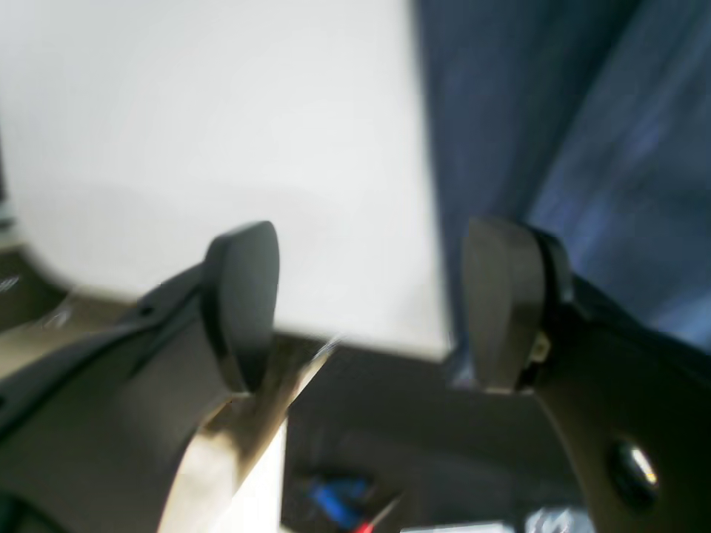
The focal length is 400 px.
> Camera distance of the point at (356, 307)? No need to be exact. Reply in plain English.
The point at (356, 307) has a depth from the camera of 190mm.
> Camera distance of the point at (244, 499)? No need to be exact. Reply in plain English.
The point at (244, 499) has a depth from the camera of 635mm.
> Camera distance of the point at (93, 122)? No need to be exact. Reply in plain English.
The point at (93, 122) has a depth from the camera of 222mm.
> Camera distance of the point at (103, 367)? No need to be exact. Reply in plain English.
The point at (103, 367) has a depth from the camera of 64mm.
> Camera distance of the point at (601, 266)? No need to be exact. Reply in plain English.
The point at (601, 266) has a depth from the camera of 147mm.
